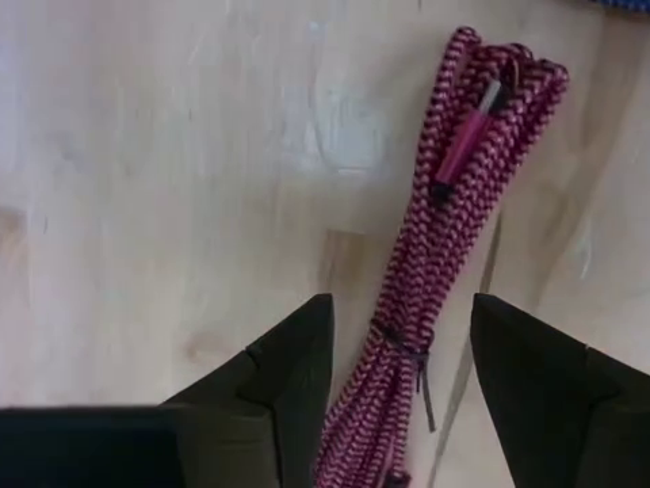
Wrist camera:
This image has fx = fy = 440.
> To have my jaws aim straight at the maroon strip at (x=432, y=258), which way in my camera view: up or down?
Up
